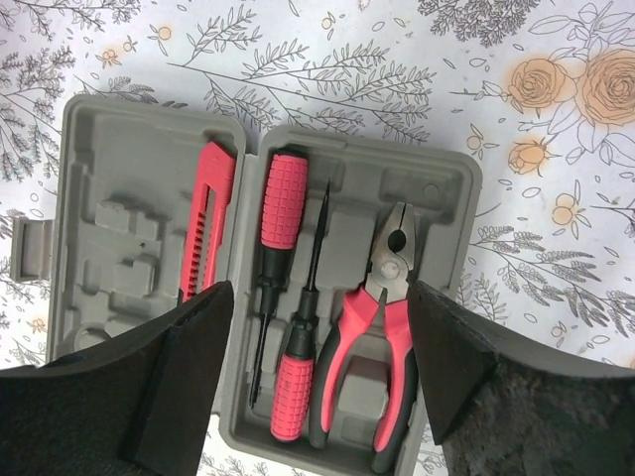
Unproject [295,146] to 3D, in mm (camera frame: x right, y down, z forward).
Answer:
(-15, -55, 222)

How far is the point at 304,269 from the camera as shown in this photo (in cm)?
22.8

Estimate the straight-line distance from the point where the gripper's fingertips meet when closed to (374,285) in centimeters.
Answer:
7.6

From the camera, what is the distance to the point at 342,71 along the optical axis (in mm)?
229

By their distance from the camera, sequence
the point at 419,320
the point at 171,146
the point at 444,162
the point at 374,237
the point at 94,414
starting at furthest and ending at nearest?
the point at 171,146
the point at 374,237
the point at 444,162
the point at 419,320
the point at 94,414

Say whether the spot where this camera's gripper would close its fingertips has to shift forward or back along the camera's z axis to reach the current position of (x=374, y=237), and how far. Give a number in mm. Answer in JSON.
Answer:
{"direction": "forward", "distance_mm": 74}

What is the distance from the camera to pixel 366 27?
0.733 ft

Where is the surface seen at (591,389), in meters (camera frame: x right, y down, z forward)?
(0.034, 0.018, 0.048)

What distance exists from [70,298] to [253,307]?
0.137 m

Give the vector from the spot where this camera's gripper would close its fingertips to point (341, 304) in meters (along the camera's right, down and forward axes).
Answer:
(0.013, 0.019, 0.086)

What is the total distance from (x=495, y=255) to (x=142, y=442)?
205 mm

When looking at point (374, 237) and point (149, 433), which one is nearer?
point (149, 433)

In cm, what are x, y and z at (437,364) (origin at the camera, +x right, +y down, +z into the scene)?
(3.4, 3.6, 11.3)

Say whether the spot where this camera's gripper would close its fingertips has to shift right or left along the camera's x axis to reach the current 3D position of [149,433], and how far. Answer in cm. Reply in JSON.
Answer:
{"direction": "left", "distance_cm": 3.5}

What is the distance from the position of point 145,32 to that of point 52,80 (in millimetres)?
77

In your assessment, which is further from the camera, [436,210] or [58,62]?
[58,62]

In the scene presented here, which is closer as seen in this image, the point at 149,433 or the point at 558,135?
the point at 149,433

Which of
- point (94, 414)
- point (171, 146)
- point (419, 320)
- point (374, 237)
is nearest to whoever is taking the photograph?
point (94, 414)

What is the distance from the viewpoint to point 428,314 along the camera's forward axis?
0.400ft

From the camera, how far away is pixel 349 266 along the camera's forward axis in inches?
8.77

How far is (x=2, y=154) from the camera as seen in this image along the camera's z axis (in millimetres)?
278

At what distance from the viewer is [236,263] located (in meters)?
0.231

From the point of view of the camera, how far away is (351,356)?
0.789ft

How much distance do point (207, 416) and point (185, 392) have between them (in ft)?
0.081

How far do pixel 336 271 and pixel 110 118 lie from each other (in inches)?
7.10

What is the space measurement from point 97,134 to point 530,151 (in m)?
0.271

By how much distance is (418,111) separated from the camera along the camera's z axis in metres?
0.224
